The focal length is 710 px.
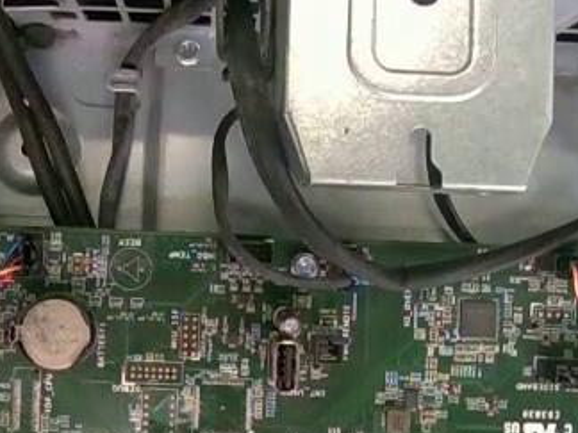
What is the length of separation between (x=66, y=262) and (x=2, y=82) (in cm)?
5.9

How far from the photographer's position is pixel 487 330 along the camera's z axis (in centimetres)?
21.4

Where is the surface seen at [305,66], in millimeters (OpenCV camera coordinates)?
(3, -27, 127)

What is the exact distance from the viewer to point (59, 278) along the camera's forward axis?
0.656 feet

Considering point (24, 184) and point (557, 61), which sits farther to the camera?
point (557, 61)

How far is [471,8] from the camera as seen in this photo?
0.431 ft

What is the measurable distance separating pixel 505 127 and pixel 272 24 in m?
0.049

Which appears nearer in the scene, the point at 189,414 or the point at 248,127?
the point at 248,127

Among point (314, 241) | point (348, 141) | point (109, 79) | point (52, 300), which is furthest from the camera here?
point (109, 79)

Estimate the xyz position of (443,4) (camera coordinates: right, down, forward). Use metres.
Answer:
(0.027, -0.038, 0.130)

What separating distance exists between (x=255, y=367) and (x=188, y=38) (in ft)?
0.334

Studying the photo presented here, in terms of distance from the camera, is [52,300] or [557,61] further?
[557,61]

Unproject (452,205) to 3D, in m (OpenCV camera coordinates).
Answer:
(0.048, -0.003, 0.216)

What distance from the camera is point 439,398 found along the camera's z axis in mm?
212

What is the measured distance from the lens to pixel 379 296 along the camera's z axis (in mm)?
211

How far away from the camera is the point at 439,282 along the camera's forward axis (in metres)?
0.203

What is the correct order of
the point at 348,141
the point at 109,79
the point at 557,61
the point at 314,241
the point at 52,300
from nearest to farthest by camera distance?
1. the point at 348,141
2. the point at 314,241
3. the point at 52,300
4. the point at 109,79
5. the point at 557,61

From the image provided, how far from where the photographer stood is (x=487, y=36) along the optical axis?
131 mm

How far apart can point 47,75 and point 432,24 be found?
13.5cm

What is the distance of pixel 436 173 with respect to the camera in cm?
12.9

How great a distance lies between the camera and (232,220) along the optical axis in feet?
0.712

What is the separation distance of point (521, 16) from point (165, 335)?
127 mm

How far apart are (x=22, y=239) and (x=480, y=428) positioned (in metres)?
0.142
